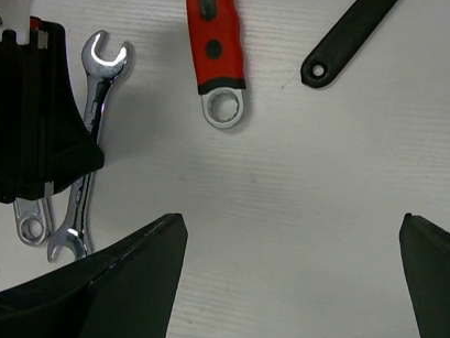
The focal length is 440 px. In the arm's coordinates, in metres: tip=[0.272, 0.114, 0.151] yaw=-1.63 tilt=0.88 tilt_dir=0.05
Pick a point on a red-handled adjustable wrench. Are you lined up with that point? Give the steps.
Red-handled adjustable wrench: pixel (211, 13)
Spot straight below the gripper: (324, 198)
Gap right in the image ≈ -0.075 m
Gap up in the image ≈ 0.127 m
Image right, in the arm's axes = (cos(yaw), sin(yaw)) = (cos(-1.63), sin(-1.63)) = (-0.059, -0.998)
Image up, in the arm's axes = (-sin(yaw), cos(yaw)) = (0.998, -0.059)
Move = gap right × image right + gap up × image up = -0.075 × (-0.059, -0.998) + 0.127 × (0.998, -0.059) = (0.131, 0.067) m
New position = tip + move = (0.272, 0.114) + (0.131, 0.067) = (0.403, 0.181) m
Distance to move = √(0.131² + 0.067²) = 0.147 m
Lined up (within 0.02 m)? 0.147 ≥ 0.02, so no
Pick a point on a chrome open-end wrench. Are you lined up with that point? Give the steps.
Chrome open-end wrench: pixel (72, 237)
Spot straight below the gripper: (324, 198)
Gap right in the image ≈ -0.190 m
Gap up in the image ≈ -0.029 m
Image right, in the arm's axes = (cos(yaw), sin(yaw)) = (cos(-1.63), sin(-1.63)) = (-0.059, -0.998)
Image up, in the arm's axes = (-sin(yaw), cos(yaw)) = (0.998, -0.059)
Move = gap right × image right + gap up × image up = -0.190 × (-0.059, -0.998) + (-0.029) × (0.998, -0.059) = (-0.018, 0.191) m
New position = tip + move = (0.272, 0.114) + (-0.018, 0.191) = (0.254, 0.305) m
Distance to move = √((-0.018)² + 0.191²) = 0.192 m
Lined up (within 0.02 m)? 0.192 ≥ 0.02, so no
